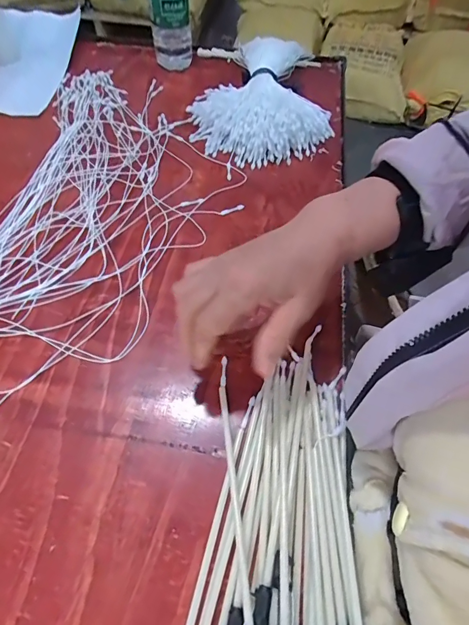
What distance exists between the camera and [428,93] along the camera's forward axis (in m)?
1.695

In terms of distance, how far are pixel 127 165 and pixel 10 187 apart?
158 mm

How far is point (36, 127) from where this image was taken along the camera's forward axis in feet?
1.922

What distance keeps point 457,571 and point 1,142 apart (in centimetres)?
68.8

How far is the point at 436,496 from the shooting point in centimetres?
20.4

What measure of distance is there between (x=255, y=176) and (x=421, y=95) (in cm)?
159.0

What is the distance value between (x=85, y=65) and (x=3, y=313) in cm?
51.0

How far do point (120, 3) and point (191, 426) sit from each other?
8.484 feet

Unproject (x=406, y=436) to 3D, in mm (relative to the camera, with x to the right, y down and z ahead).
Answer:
(105, 75, 236)

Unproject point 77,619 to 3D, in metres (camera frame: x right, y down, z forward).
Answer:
(-0.110, 0.216, 0.273)

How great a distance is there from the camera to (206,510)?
1.007ft

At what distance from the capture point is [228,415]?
1.145ft

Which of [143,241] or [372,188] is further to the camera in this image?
[143,241]

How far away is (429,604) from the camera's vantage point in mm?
192

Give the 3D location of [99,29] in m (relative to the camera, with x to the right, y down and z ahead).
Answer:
(-0.759, -1.590, 2.178)

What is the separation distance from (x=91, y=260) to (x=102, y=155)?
181 millimetres

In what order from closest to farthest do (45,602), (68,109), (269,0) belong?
(45,602) < (68,109) < (269,0)

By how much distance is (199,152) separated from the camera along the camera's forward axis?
0.553 metres

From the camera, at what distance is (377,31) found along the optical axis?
207.4 cm

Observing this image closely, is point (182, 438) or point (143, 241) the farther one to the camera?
point (143, 241)

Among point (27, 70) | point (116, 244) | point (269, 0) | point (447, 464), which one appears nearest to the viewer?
point (447, 464)

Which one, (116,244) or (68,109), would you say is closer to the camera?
(116,244)

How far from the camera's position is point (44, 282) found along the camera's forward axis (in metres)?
0.427
